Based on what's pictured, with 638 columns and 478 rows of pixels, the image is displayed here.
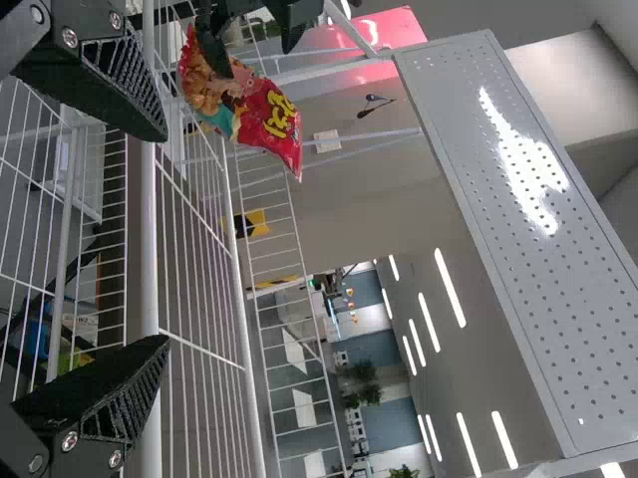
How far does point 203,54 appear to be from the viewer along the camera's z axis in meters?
0.485

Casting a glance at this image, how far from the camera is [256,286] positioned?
2459 millimetres

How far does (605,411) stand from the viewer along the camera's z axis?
45.3 centimetres

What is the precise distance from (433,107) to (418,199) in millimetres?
1267

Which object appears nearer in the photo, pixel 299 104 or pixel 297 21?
pixel 297 21

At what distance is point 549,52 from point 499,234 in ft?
6.403

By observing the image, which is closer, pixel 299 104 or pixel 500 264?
pixel 500 264

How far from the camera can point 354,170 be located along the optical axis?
6.051 feet

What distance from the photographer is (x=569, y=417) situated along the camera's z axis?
17.83 inches

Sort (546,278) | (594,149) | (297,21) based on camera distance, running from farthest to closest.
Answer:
(594,149), (546,278), (297,21)

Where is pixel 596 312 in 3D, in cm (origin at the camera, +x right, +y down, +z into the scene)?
(35.2, 9.8, 50.2)

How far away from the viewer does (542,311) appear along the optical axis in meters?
0.507

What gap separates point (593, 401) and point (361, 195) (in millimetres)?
1389

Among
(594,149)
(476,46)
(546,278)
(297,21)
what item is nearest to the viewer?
(297,21)

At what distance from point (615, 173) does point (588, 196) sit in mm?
1909

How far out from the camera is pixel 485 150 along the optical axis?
621 mm

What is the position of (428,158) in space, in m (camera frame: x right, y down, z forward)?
(0.485, -0.362, 1.819)

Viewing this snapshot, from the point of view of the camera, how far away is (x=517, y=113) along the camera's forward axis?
64.8 centimetres

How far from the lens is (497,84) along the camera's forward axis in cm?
67.8

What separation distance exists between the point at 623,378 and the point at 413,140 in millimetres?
1538

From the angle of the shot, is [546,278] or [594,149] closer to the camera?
[546,278]

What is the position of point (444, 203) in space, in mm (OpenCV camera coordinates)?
(611, -168, 1992)

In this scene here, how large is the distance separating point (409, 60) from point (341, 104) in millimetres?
1369
